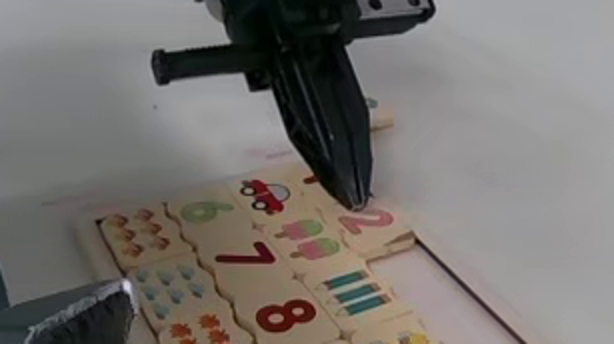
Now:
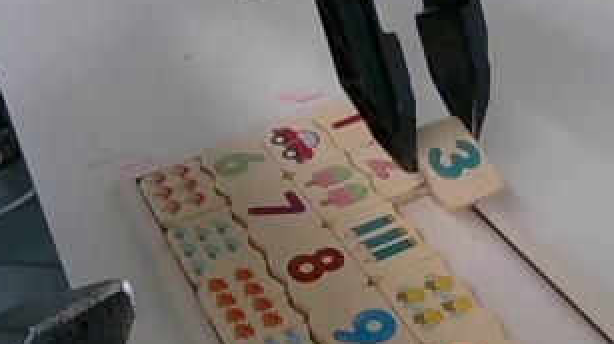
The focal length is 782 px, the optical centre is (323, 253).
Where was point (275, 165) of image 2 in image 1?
[243, 215]
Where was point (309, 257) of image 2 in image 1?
[278, 307]
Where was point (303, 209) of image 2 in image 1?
[272, 259]
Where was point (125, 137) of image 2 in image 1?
[85, 178]
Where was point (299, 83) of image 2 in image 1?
[268, 139]
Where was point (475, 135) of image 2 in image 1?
moved
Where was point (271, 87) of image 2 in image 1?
[239, 141]
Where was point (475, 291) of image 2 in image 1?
out of view
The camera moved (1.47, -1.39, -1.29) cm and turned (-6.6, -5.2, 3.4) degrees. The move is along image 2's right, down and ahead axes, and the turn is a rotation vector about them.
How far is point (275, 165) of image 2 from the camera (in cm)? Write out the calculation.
Same point in image 1: (243, 215)
Lens distortion: small
Without the rotation = (243, 215) rotated by (6.6, 5.2, -3.4) degrees = (309, 127)
Shift in y = 127 - 165 = -38 px
Pixels from centre = 127 - 253 = -126 px
Depth = (focal length × move down - pixels from centre × move ahead) / shift = (782 × (-1.39) - (-126) × (-1.29)) / (-38) = (-1086.98 - 162.54) / (-38) = -1249.52 / (-38) = 32.9 cm
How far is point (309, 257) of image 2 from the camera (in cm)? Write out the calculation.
Same point in image 1: (278, 307)
Lens distortion: small
Without the rotation = (278, 307) rotated by (6.6, 5.2, -3.4) degrees = (350, 217)
Shift in x = 350 - 309 = 41 px
Pixels from centre = 350 - 323 = 27 px
Depth = (focal length × move right - pixels from centre × move ahead) / shift = (782 × 1.47 - 27 × (-1.29)) / 41 = (1149.54 - (-34.83)) / 41 = 1184.37 / 41 = 28.9 cm
